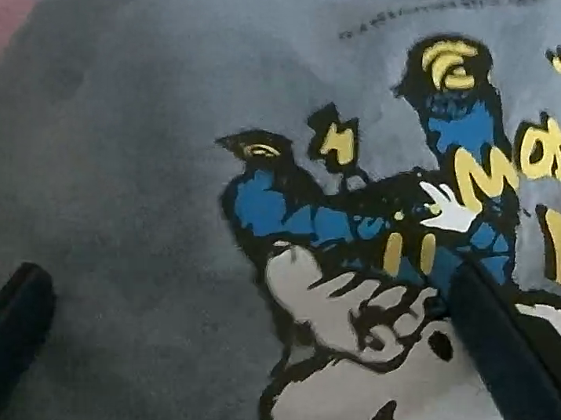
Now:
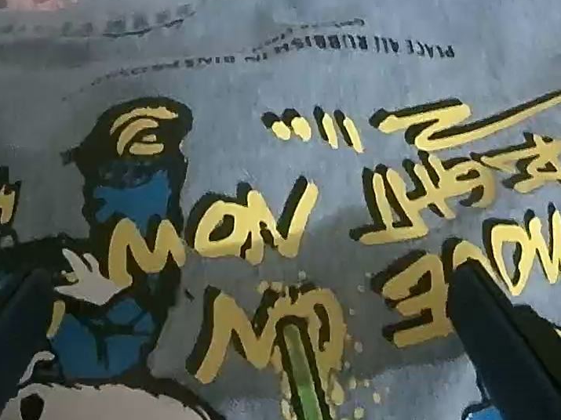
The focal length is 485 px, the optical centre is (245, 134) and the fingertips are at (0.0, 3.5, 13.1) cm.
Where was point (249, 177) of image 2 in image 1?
[547, 106]
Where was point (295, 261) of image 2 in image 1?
out of view
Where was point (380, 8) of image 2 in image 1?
out of view
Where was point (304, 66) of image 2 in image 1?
[559, 10]
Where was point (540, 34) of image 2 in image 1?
out of view
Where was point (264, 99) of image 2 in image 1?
[544, 37]
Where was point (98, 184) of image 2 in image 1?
[429, 117]
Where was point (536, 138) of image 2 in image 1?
out of view
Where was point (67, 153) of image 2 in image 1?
[395, 87]
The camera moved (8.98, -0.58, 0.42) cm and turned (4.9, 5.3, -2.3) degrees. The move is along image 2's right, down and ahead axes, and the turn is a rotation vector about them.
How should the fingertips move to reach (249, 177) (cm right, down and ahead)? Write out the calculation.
Match in image 1: (547, 106)
Lens distortion: too large to triangulate
Depth ~ 14.0 cm
Right of the camera = (x - centre x) * depth / focal length = (249 - 245) * 14.0 / 485 = 0.1 cm
Down from the camera = (y - centre y) * depth / focal length = (177 - 134) * 14.0 / 485 = 1.2 cm
From the fingertips = (right, down, depth) - fingertips = (0.1, 1.2, 14.0) - (0.0, 3.5, 13.1) = (0.1, -2.3, 0.9) cm
Between the fingers? no
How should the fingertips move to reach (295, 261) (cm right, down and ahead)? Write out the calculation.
Match in image 1: out of view, so can't triangulate
Depth ~ 12.5 cm
Right of the camera = (x - centre x) * depth / focal length = (295 - 245) * 12.5 / 485 = 1.3 cm
Down from the camera = (y - centre y) * depth / focal length = (261 - 134) * 12.5 / 485 = 3.3 cm
From the fingertips = (right, down, depth) - fingertips = (1.3, 3.3, 12.5) - (0.0, 3.5, 13.1) = (1.3, -0.2, -0.6) cm
Between the fingers? yes
